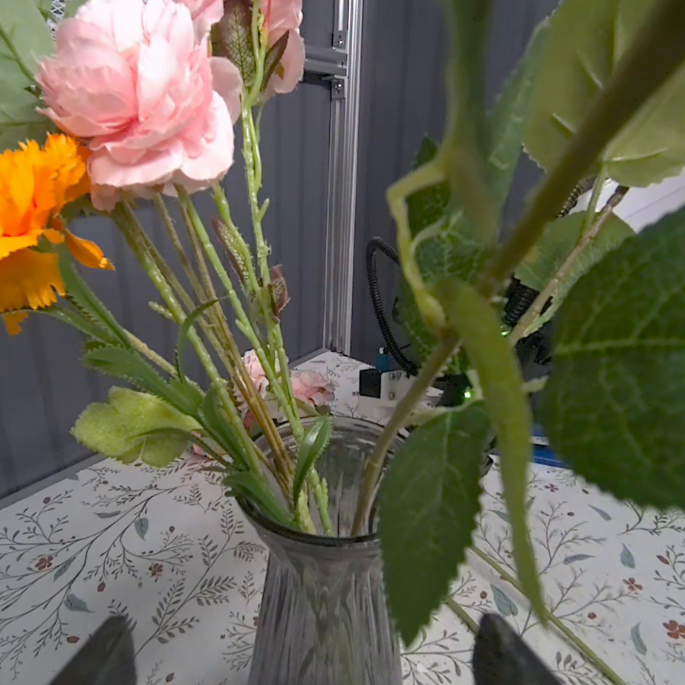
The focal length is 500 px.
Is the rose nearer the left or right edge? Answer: left
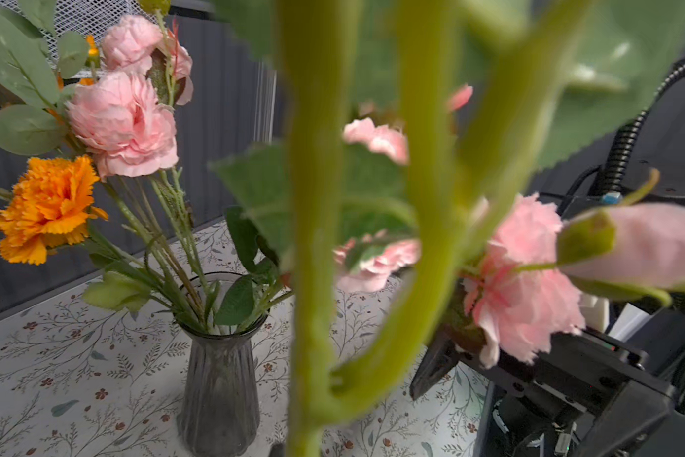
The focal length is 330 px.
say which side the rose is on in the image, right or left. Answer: left
